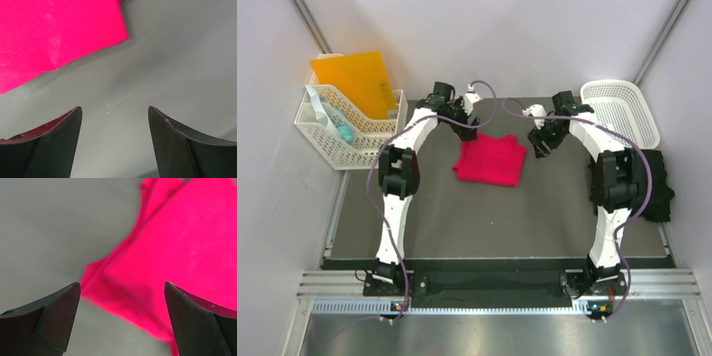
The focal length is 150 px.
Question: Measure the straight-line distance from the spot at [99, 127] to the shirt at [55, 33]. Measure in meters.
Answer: About 0.152 m

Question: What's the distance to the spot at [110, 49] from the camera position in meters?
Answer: About 0.197 m

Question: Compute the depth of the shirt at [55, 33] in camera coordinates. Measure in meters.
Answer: About 0.169 m

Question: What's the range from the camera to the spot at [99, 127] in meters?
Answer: About 0.240 m

